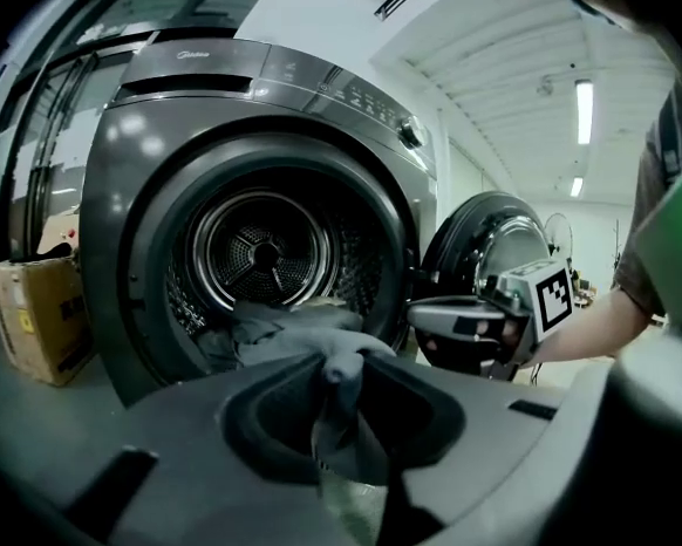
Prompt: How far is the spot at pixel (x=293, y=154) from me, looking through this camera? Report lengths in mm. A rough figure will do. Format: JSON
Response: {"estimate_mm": 197}

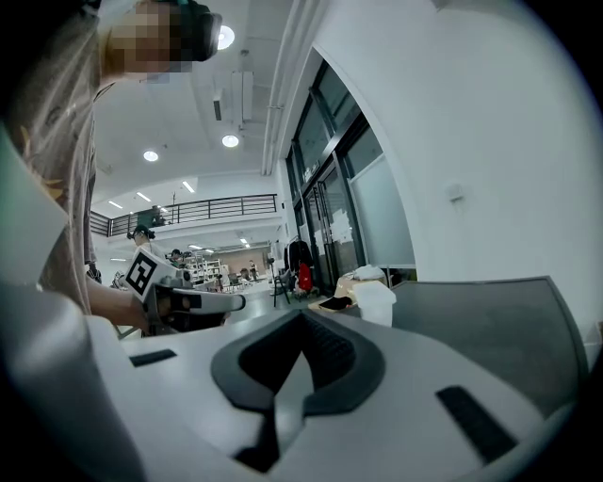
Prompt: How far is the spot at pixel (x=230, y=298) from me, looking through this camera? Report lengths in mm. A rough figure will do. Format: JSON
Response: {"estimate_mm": 157}

